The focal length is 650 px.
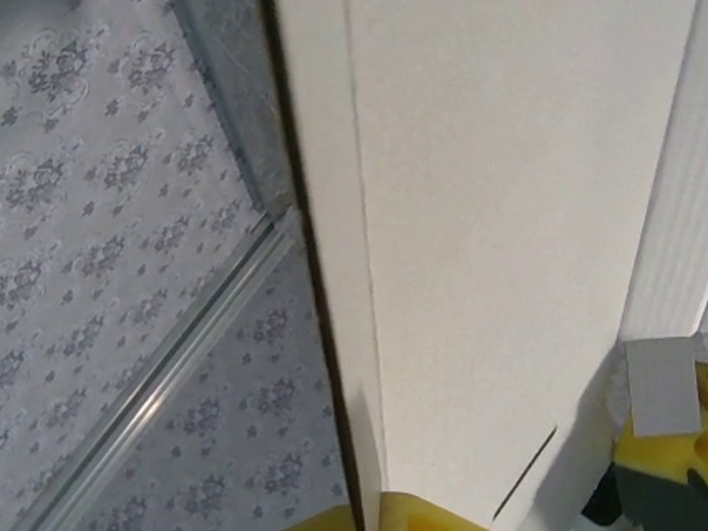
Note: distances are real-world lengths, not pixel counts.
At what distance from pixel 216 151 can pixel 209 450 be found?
1.065 feet

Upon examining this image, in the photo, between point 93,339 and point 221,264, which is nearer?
point 93,339

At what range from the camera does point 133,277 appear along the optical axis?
0.635 metres

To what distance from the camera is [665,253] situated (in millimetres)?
201

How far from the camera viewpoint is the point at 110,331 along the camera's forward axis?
0.646 meters

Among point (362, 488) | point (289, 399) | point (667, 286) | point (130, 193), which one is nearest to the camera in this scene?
point (362, 488)

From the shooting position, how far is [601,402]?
0.755 feet

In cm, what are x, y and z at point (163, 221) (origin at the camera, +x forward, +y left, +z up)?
(63.3, 18.5, 4.2)

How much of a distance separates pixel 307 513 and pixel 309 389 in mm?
135

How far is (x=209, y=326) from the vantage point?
764 mm

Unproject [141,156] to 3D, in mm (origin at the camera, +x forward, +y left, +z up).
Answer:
(563, 183, 93)

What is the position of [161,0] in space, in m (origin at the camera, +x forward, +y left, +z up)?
(0.496, 0.145, 0.199)

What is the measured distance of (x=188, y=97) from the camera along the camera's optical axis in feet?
1.889

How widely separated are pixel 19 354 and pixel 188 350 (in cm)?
22.1

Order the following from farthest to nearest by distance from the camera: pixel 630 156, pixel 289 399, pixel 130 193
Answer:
pixel 289 399, pixel 130 193, pixel 630 156

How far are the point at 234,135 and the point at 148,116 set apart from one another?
0.116m

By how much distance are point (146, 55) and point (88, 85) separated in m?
0.056

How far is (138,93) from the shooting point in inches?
20.62

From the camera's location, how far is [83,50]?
46.0cm

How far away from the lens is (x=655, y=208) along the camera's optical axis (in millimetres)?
192

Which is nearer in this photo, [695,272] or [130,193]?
[695,272]

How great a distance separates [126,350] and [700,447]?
0.591 m

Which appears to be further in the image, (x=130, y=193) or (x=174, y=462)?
(x=174, y=462)
